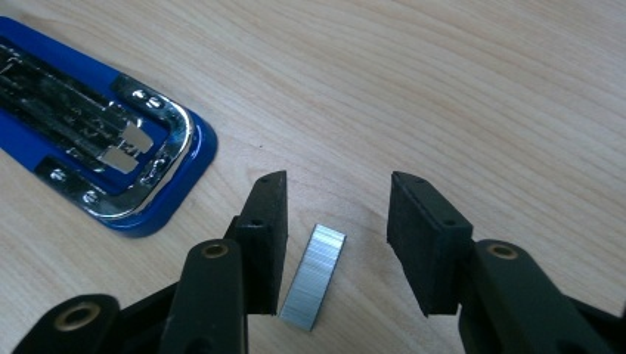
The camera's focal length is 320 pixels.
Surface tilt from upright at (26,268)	90 deg
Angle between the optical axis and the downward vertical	19 deg
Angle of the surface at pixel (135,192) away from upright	86 deg
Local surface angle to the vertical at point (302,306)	89 deg
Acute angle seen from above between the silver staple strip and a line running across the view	68 deg
